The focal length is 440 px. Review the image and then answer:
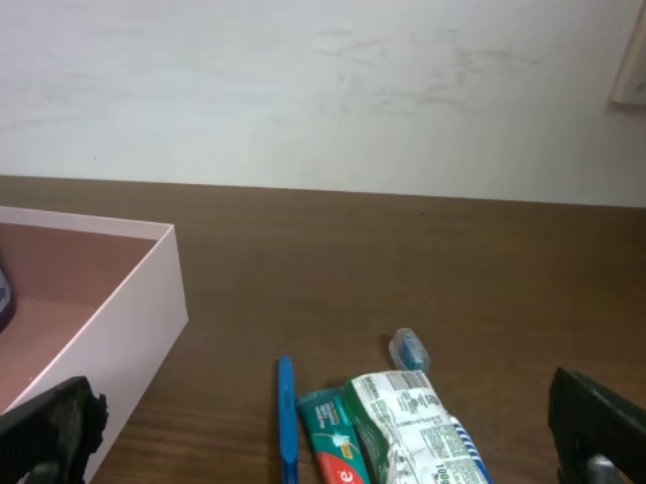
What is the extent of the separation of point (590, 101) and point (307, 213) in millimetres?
375

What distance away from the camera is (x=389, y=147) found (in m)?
0.590

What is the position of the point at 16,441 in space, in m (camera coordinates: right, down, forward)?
(-0.049, 0.032, 0.068)

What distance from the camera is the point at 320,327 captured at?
371 mm

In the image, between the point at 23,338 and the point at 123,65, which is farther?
the point at 123,65

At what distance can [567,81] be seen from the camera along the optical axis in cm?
53.6

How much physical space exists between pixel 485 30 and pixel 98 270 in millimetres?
488

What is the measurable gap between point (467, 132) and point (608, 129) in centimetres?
17.5

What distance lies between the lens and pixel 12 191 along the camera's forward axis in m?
0.585

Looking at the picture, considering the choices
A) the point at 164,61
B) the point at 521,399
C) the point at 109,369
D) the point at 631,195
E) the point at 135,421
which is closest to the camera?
the point at 109,369

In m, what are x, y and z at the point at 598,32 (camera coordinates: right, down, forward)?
(0.315, -0.240, 0.508)

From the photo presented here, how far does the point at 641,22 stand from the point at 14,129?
0.805 metres

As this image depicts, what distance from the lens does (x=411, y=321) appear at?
15.05 inches

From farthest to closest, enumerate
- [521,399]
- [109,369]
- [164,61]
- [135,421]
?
[164,61]
[521,399]
[135,421]
[109,369]

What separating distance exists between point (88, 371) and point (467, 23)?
519mm

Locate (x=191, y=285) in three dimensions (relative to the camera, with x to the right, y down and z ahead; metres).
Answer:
(-0.127, 0.042, 0.415)

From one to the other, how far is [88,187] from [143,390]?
0.417m

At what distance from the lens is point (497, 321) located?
1.273ft

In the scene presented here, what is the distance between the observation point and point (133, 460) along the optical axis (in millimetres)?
257

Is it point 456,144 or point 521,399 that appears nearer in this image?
point 521,399

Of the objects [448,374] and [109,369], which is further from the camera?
[448,374]

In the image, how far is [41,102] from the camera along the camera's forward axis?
1.893 ft

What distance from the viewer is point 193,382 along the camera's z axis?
0.311 meters
